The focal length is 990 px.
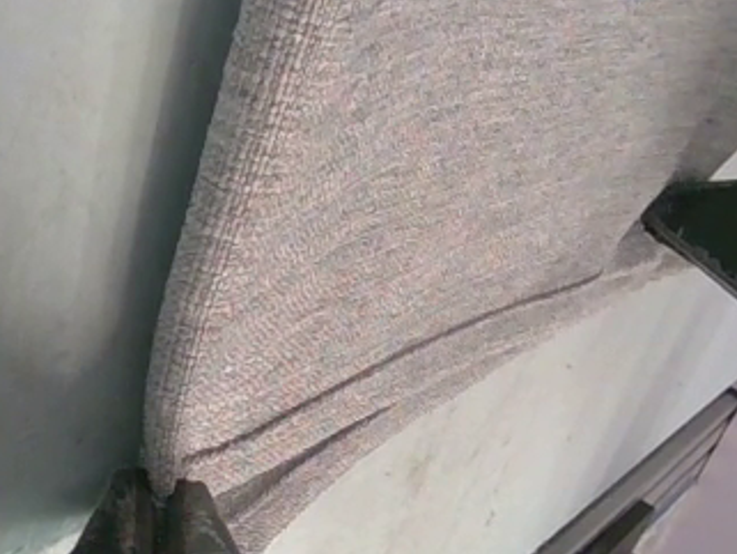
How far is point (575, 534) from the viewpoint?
52.2 centimetres

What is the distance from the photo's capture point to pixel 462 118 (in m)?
0.17

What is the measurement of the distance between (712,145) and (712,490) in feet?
1.90

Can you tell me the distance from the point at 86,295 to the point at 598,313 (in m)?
0.24

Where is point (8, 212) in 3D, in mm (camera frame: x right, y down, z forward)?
(-39, -7, 102)

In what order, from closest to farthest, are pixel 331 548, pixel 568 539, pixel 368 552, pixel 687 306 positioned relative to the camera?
pixel 331 548 → pixel 368 552 → pixel 687 306 → pixel 568 539

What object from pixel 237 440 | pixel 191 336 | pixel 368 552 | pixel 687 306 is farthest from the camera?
pixel 687 306

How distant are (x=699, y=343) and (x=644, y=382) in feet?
0.28

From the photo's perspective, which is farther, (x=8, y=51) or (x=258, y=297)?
(x=258, y=297)

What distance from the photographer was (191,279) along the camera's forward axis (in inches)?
5.12

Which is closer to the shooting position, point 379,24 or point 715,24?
point 379,24

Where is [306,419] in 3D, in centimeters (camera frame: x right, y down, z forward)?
(-1.1, 2.5, 17.2)

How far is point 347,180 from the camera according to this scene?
15.0 cm

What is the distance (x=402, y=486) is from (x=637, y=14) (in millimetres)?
120

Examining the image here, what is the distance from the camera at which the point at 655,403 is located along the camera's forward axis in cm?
51.1

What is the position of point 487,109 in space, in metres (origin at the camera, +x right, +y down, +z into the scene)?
(0.019, -0.028, 0.181)

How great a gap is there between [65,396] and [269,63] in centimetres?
4.9

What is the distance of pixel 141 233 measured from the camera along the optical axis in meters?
0.12

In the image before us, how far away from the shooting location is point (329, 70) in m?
0.13

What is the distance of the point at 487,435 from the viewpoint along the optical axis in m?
0.30

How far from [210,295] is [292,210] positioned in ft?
0.06

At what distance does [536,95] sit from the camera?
0.20 metres

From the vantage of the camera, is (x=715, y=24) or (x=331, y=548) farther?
(x=715, y=24)
